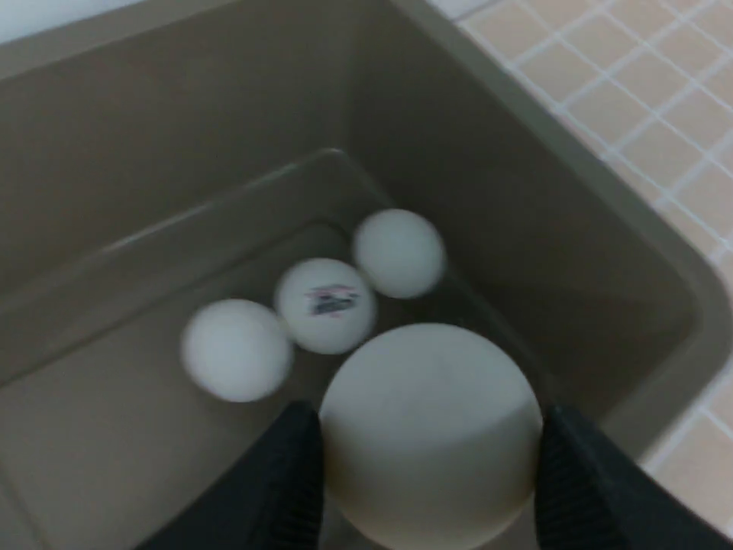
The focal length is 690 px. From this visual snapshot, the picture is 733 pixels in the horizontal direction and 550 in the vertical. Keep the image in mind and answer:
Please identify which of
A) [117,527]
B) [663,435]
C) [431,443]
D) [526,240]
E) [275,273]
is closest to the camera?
[431,443]

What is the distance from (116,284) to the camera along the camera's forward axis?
316 millimetres

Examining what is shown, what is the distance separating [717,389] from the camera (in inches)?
12.99

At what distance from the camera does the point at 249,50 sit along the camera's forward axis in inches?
11.77

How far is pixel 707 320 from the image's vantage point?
23.9cm

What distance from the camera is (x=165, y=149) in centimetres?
30.3

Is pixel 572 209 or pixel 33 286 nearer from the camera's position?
pixel 572 209

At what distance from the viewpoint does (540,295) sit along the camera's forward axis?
296 millimetres

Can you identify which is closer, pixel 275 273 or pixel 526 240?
pixel 526 240

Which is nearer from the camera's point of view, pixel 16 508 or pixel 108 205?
pixel 16 508

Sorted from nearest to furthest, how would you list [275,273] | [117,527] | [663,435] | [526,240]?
[663,435] < [117,527] < [526,240] < [275,273]

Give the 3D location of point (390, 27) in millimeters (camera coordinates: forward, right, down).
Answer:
(301, 11, -107)

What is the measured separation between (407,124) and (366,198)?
0.054m

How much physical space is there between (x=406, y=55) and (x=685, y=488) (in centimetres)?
22.8

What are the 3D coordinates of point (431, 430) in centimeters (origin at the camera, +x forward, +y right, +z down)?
(11.0, 1.0, 2.5)

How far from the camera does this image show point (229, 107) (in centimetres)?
31.2

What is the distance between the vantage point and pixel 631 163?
40.6 centimetres

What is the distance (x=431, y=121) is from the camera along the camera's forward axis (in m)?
0.304

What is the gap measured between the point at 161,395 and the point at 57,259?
0.074m

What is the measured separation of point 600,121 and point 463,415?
0.358m

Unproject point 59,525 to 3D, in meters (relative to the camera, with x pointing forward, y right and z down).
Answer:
(0.261, -0.112, 0.092)

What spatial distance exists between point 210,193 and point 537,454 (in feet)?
0.878
